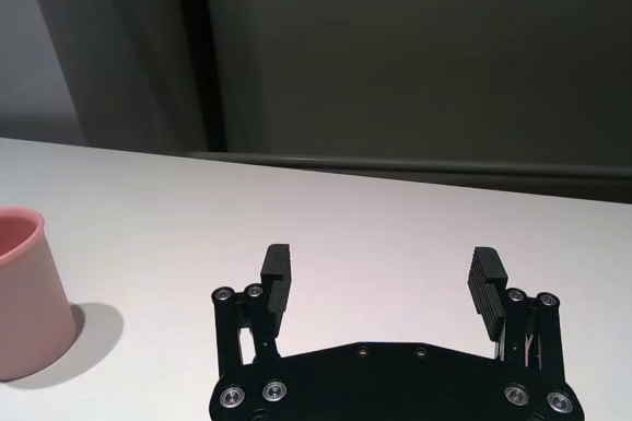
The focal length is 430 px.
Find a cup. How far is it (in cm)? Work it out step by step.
Pixel: (26, 303)
Edge pixels: (41, 215), (41, 370)
Span in pixels = 370 - 215 = 155 px
Real span ≈ 9.2 cm
Distance = focal length * real span / span in pixels = 430 * 9.2 / 155 = 25.5 cm
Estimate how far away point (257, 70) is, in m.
0.907
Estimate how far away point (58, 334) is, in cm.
25.9
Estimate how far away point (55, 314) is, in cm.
25.4
